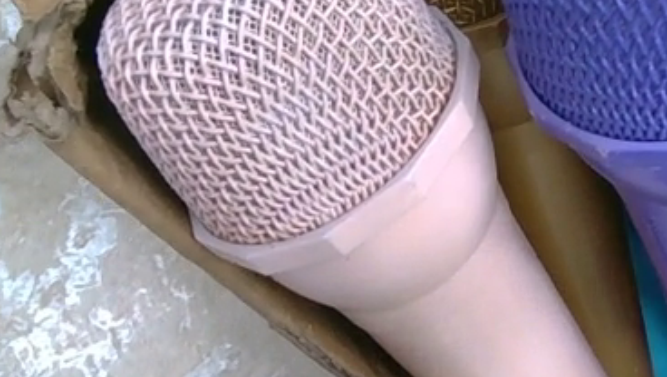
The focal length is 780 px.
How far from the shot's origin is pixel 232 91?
9.6 cm

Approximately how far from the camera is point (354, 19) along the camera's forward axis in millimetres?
97

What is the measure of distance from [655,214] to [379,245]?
0.048m

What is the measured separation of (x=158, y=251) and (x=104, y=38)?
16.2 centimetres

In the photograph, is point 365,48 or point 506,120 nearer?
point 365,48

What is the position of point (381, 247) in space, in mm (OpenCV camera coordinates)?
(7, 8, 106)

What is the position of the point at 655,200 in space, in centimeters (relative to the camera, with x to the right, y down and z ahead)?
(4.8, 0.2, 11.3)

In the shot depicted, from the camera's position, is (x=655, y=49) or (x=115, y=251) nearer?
(x=655, y=49)

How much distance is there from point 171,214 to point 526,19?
0.061m

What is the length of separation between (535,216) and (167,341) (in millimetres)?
149

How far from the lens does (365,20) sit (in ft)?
0.321

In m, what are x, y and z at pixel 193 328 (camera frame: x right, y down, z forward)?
(-0.047, 0.048, 0.266)

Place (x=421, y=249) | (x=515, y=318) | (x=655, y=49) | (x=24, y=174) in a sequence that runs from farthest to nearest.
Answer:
(x=24, y=174), (x=515, y=318), (x=421, y=249), (x=655, y=49)

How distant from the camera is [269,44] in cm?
9.5

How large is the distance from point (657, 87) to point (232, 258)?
0.195ft

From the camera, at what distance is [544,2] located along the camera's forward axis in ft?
0.303

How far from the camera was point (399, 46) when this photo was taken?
0.327 ft

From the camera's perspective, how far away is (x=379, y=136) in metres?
0.100

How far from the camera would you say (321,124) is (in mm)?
98

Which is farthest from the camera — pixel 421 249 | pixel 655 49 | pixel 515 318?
pixel 515 318

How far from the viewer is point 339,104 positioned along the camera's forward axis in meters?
0.098

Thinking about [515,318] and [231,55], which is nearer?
[231,55]
